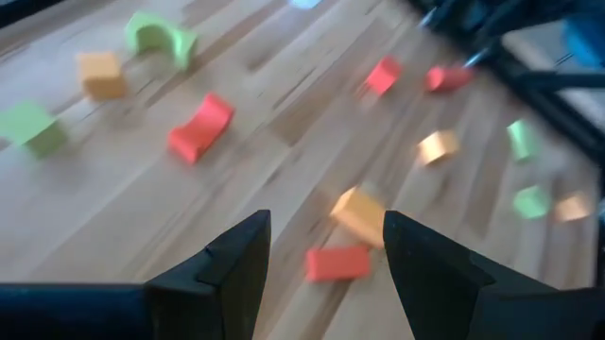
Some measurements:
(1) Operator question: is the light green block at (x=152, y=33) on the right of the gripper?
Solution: No.
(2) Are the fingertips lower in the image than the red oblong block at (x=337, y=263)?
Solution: No.
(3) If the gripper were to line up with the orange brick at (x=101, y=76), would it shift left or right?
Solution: Left.
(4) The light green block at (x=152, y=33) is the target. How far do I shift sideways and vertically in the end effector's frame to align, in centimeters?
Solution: Left 16.5 centimeters and up 8.3 centimeters.
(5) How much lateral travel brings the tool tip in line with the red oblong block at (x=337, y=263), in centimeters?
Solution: Right 2.1 centimeters.
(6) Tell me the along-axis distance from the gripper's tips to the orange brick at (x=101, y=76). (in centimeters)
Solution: 18.0 centimeters.
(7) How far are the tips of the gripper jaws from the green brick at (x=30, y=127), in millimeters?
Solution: 257 millimeters.
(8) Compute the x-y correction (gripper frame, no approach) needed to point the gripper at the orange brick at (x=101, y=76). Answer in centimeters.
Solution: Left 18.8 centimeters and up 4.5 centimeters.
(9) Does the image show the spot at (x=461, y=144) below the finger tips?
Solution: No.
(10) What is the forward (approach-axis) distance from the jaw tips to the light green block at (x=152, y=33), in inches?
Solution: 9.4 inches.
